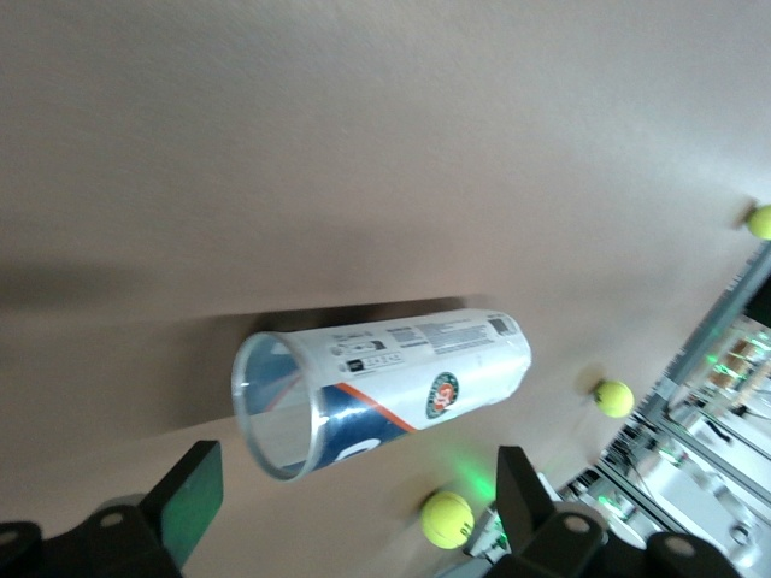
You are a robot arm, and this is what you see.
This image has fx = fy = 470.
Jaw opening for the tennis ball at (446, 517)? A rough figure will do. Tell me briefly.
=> Width-wise, the tennis ball at (446, 517) comes in at 7 cm.
